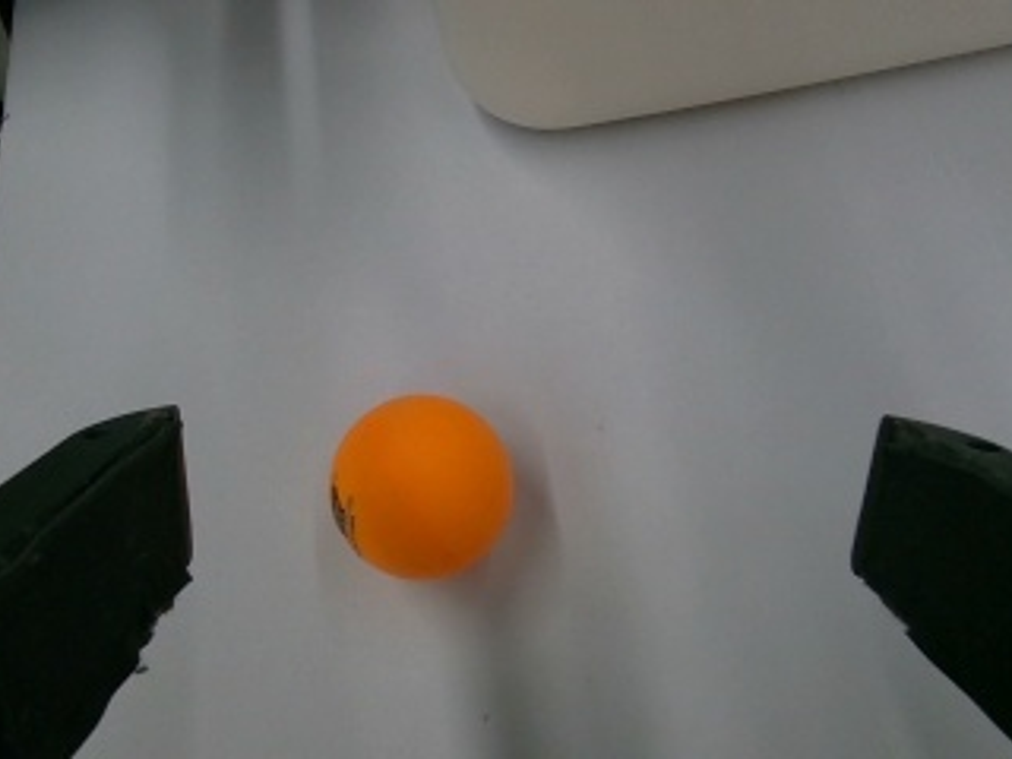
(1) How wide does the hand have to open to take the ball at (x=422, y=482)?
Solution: That'd be about 1.5 inches.
